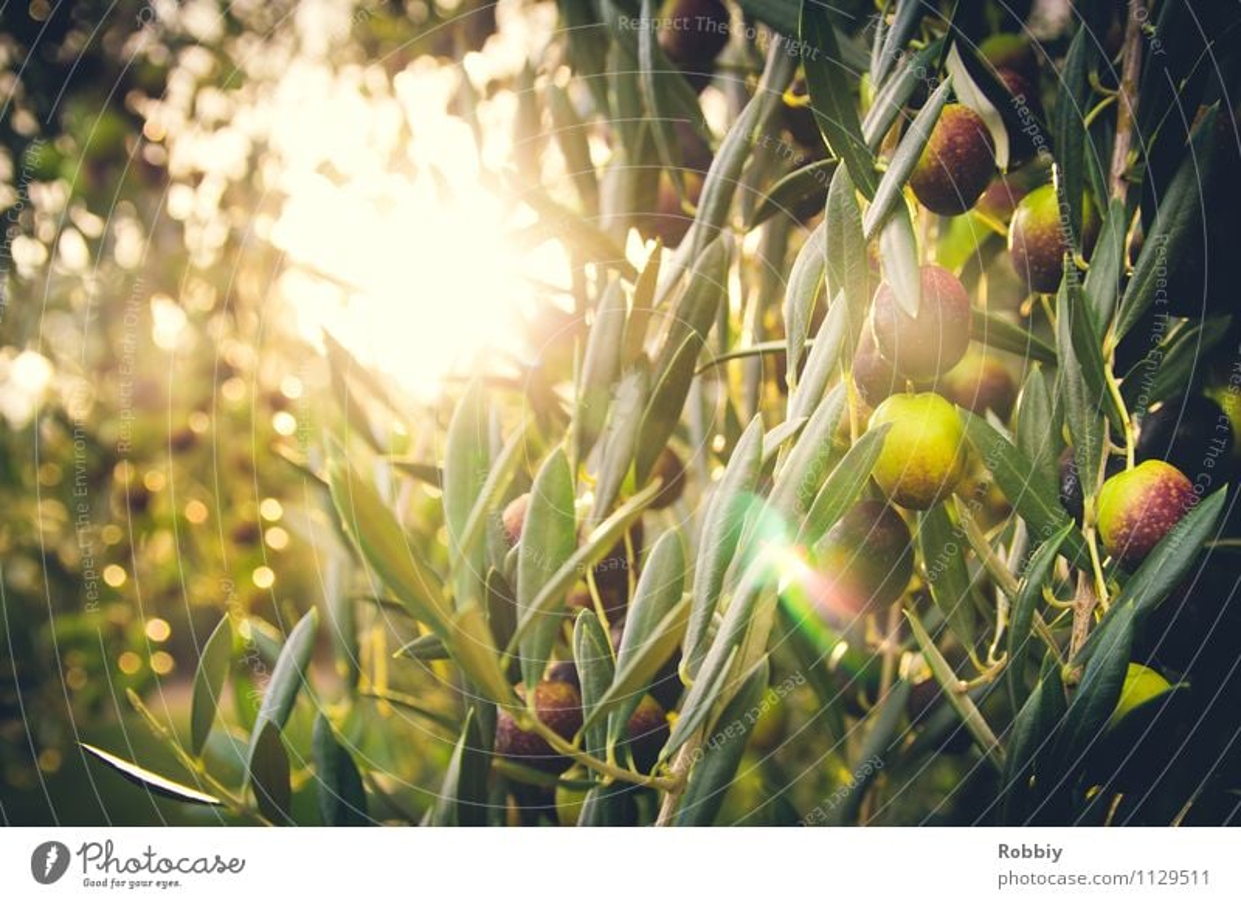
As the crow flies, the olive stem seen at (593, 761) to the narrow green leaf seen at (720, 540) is 0.051 m.
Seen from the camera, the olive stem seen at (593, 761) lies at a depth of 0.274 m.
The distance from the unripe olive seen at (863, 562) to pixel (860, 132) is 0.085 m.
